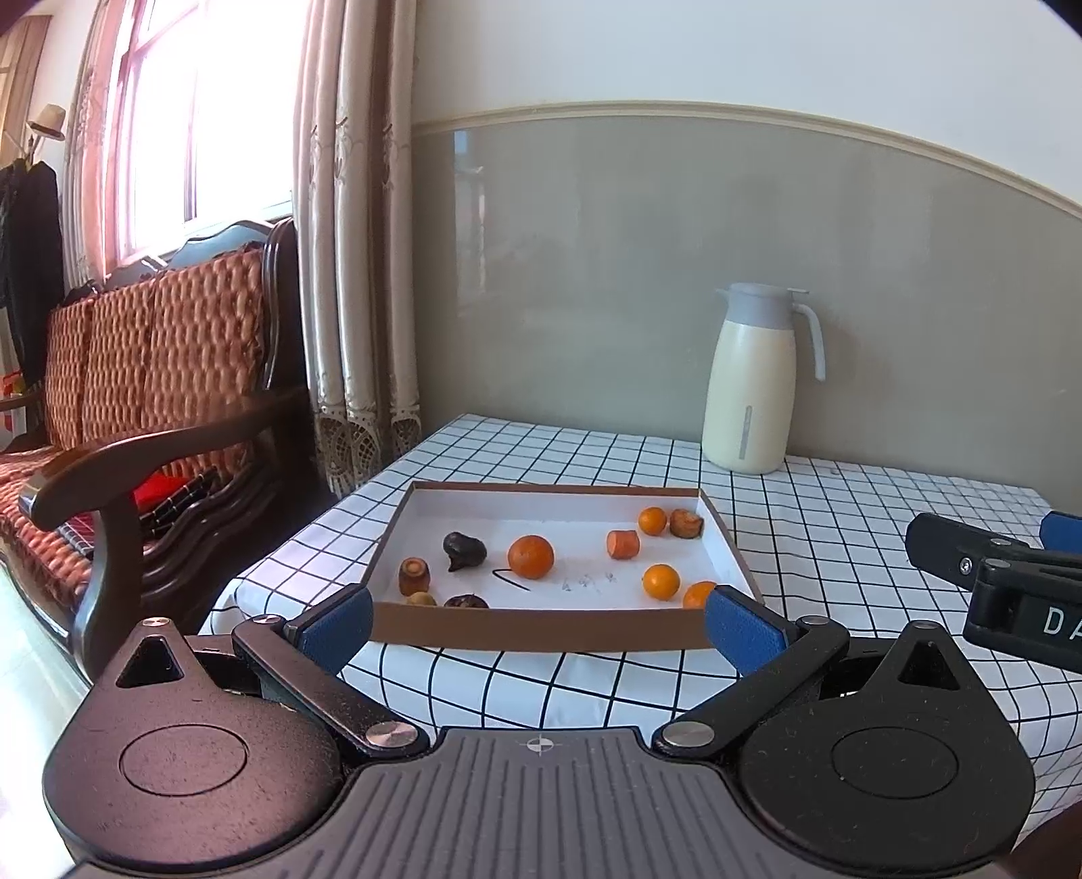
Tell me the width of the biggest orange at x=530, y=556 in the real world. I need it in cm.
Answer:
4.4 cm
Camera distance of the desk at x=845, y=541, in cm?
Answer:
52.7 cm
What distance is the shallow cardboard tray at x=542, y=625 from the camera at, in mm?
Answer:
373 mm
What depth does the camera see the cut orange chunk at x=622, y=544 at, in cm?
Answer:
49.9 cm
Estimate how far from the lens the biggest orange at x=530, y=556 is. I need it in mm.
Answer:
463 mm
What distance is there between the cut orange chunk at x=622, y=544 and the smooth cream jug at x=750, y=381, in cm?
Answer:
32.3 cm
